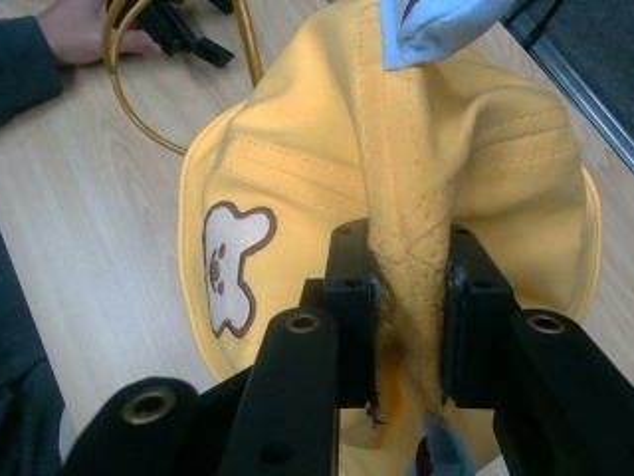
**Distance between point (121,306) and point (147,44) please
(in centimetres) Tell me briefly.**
Looks like 27.6 centimeters.

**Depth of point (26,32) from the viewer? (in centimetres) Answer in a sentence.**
I'd estimate 44.7 centimeters.

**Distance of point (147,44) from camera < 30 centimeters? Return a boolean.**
false

